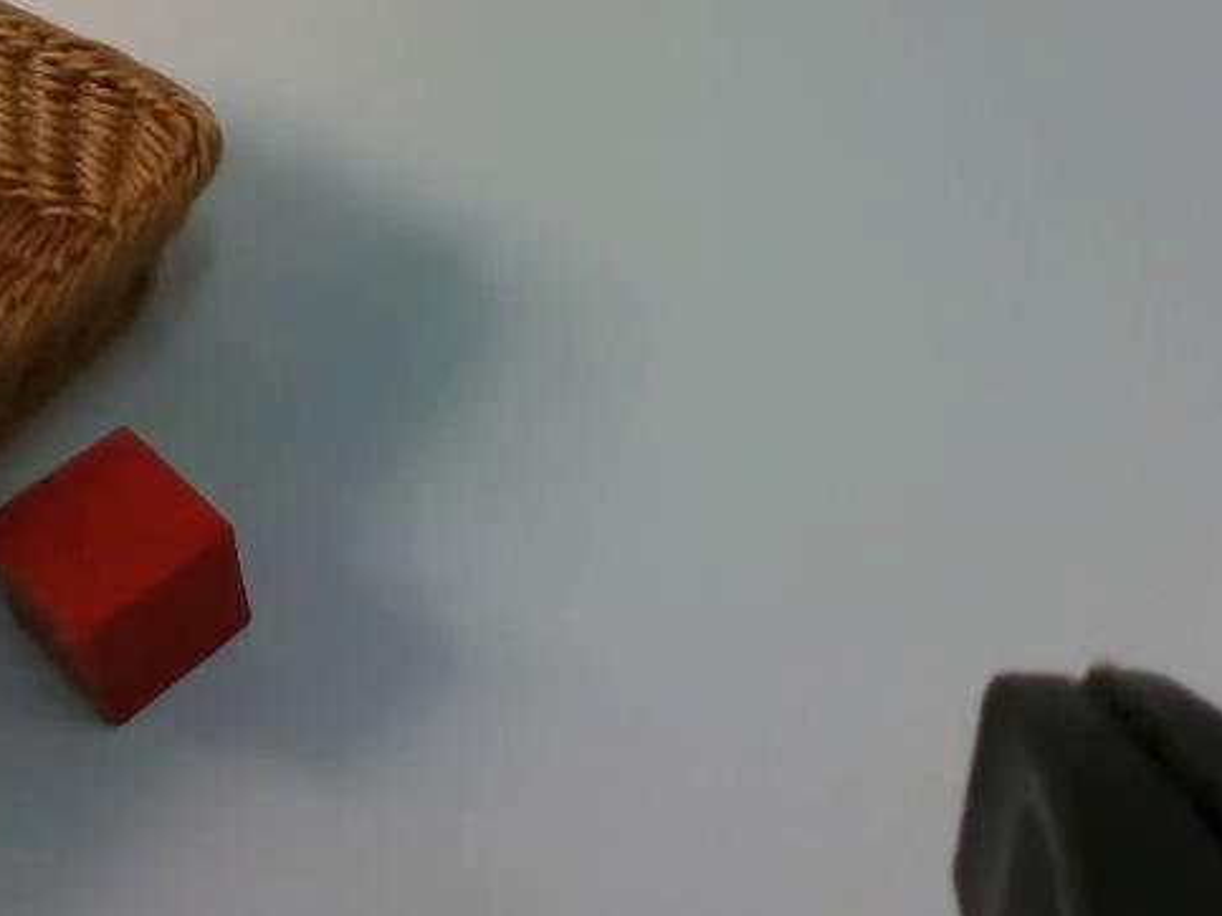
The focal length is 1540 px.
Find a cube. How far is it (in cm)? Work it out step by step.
Position in the image: (115, 573)
Edges: (49, 475), (197, 665)
Size in the image = √((197 − 49)² + (665 − 475)²) = 241 px
True size ≈ 6.9 cm
Depth = focal length × true size / size in the image = 1540 × 6.9 / 241 = 44.1 cm
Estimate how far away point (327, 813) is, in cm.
42.4
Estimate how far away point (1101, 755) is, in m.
0.10
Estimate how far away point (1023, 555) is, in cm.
47.9
